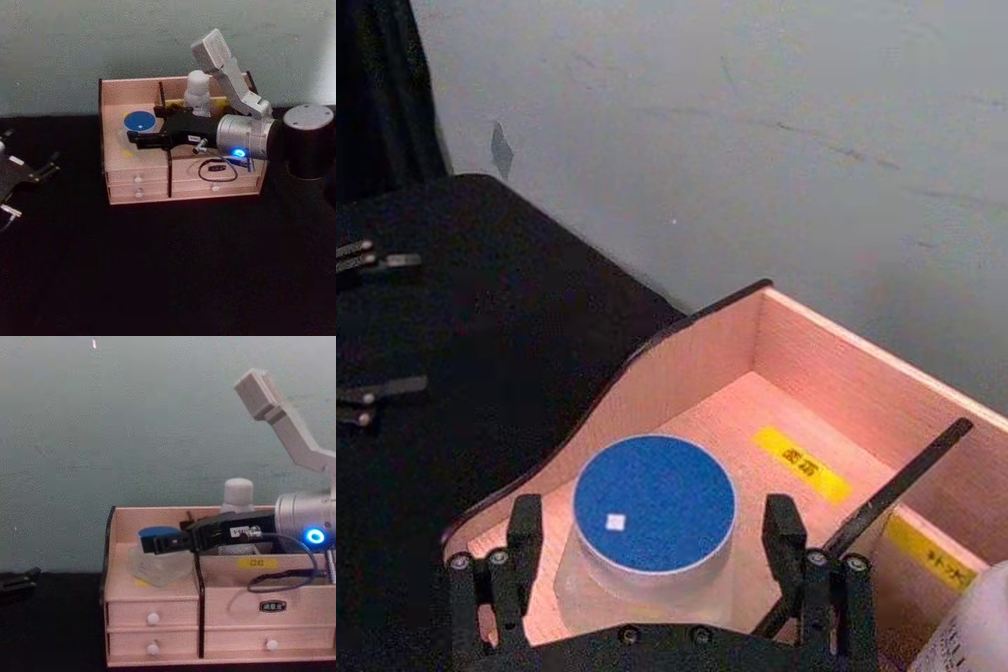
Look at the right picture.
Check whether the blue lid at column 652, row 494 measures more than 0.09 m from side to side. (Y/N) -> N
